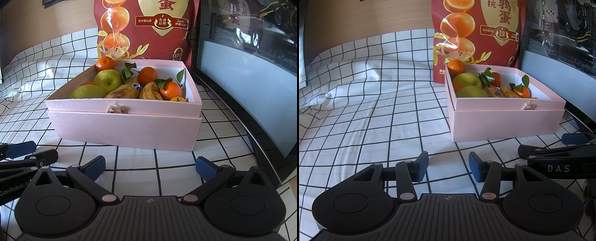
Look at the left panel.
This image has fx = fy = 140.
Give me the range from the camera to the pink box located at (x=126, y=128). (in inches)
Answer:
6.1 in
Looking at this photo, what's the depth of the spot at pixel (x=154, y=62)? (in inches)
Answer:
11.3 in
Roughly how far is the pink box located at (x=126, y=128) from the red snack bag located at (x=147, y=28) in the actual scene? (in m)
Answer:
0.239 m
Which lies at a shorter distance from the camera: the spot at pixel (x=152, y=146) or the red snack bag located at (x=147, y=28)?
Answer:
the spot at pixel (x=152, y=146)
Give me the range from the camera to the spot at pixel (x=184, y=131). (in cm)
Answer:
14.9 cm
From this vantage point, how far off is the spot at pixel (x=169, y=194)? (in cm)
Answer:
12.2 cm
